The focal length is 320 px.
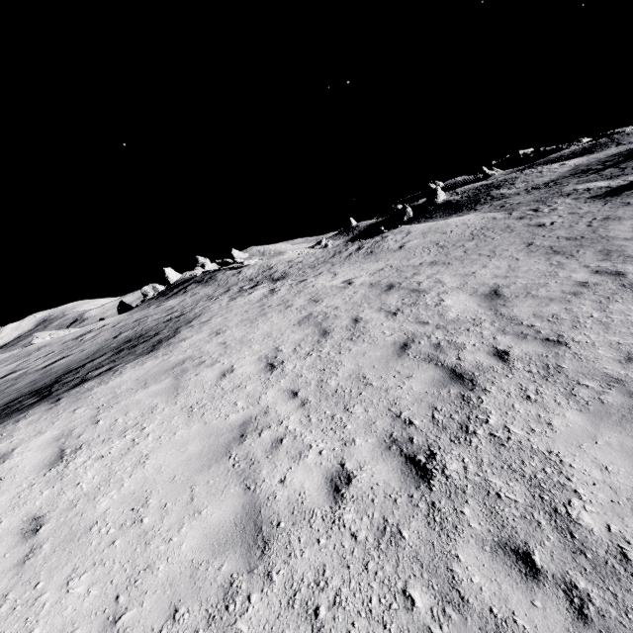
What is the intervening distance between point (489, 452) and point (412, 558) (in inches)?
67.8

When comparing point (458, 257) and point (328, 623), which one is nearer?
point (328, 623)

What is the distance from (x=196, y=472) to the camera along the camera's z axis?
4711 millimetres

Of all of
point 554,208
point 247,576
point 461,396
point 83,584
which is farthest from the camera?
point 554,208

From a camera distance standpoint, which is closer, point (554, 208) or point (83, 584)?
point (83, 584)

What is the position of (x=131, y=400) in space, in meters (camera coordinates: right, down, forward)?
(-4.03, 1.81, 6.87)

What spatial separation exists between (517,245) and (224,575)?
15063 millimetres

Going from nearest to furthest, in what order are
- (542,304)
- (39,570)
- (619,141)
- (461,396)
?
(39,570) → (461,396) → (542,304) → (619,141)

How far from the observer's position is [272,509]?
3924 mm

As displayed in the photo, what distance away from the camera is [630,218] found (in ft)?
40.5

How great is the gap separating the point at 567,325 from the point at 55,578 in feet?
29.9

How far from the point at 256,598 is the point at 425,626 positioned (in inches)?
61.6

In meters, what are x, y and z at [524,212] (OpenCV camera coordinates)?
(13.57, -6.80, 20.62)

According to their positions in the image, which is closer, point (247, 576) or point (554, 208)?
point (247, 576)

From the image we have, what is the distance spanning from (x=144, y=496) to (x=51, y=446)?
2631 mm

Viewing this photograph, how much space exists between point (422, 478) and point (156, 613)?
3169 millimetres

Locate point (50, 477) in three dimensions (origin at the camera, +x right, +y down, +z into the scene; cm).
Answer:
(-423, 256, 505)

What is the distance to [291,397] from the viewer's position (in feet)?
20.4

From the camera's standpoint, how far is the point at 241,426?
5.52 meters

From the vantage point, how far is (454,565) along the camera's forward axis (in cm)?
304

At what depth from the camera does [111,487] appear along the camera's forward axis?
474 cm

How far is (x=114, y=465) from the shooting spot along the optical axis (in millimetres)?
5168

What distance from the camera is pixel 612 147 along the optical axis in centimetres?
4922
